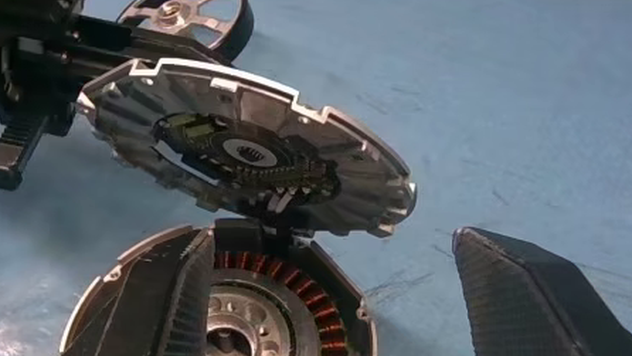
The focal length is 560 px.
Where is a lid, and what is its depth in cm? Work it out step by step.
Pixel: (221, 134)
Opposite edges: (80, 96), (415, 197)
Size in pixels = sqrt((415 - 80)**2 + (197 - 96)**2) = 350 px
Actual size ~ 9.5 cm
Depth = focal length * actual size / size in pixels = 560 * 9.5 / 350 = 15.2 cm
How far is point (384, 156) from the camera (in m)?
0.13
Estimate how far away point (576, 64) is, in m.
0.33
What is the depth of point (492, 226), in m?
0.25
